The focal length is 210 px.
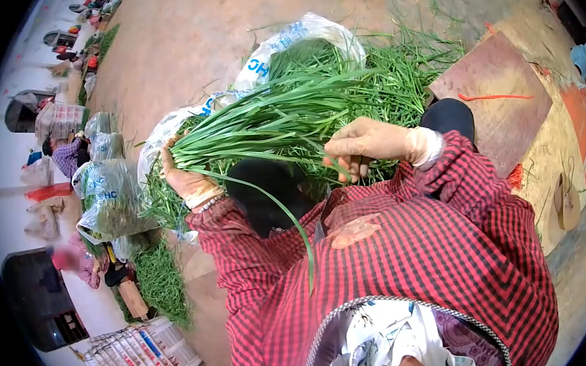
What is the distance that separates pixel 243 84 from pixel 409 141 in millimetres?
641

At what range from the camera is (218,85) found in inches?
41.04

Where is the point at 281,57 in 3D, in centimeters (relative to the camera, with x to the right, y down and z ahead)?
(-5.3, -50.8, 73.3)

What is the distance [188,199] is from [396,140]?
327 millimetres

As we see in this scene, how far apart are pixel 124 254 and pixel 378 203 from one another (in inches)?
75.33

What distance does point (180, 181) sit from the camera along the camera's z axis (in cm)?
32.1

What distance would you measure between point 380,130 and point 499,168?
421 millimetres

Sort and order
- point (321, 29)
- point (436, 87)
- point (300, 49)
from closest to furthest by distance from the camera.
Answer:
point (436, 87), point (321, 29), point (300, 49)

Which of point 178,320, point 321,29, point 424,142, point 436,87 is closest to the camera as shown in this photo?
point 424,142

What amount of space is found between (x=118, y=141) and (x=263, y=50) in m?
1.980

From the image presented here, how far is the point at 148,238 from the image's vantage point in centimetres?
145.7

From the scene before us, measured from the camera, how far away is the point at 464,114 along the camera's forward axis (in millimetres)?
272

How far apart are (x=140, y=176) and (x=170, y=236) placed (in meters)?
0.772

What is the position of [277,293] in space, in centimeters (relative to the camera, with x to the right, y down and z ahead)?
(-2.5, 16.4, 27.5)

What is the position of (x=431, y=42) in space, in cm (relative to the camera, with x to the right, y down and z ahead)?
(60.2, -62.4, 60.8)

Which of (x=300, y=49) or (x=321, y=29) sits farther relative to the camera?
(x=300, y=49)

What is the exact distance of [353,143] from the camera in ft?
0.841

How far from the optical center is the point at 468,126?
27.1 cm

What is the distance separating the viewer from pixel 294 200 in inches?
36.16

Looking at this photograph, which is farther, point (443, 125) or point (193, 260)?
point (193, 260)

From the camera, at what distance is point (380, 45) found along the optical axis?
2.268 feet

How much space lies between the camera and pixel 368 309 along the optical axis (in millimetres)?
170
